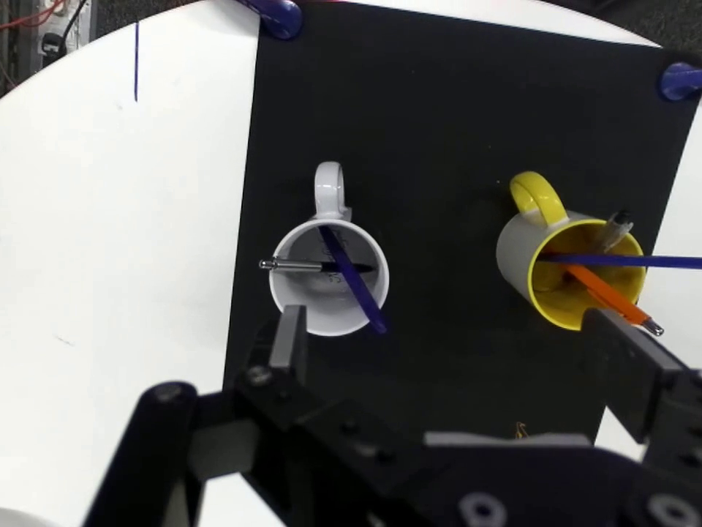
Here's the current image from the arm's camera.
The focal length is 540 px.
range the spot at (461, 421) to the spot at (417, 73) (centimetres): 31.8
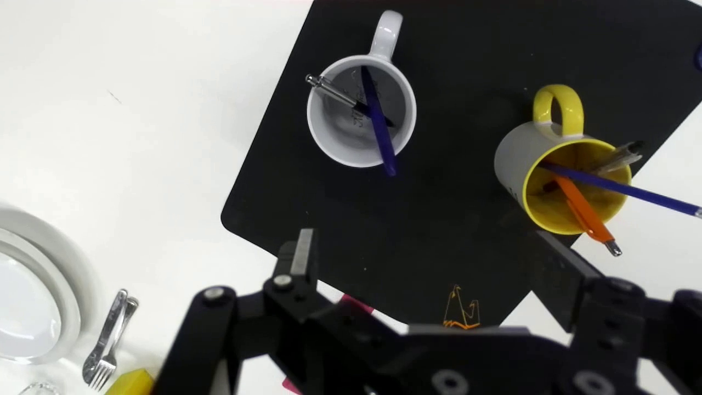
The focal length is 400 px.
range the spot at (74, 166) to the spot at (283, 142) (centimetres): 25.4
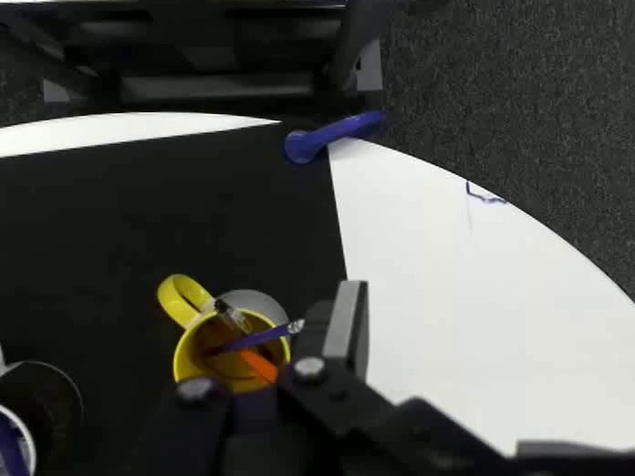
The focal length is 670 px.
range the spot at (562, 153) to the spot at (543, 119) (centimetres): 8.2
